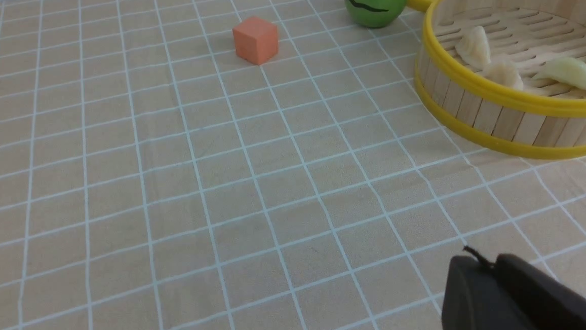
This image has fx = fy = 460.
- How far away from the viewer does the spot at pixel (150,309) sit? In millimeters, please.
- About 328 mm.
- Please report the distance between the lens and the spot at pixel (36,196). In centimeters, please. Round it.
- Estimated at 40 cm.
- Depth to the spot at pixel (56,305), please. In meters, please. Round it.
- Roughly 0.33 m from the viewpoint.
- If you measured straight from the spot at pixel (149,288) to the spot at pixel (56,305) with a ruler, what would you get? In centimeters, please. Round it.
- It's about 6 cm.
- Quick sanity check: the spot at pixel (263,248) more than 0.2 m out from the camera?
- Yes
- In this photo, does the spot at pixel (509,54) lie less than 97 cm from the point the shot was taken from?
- Yes
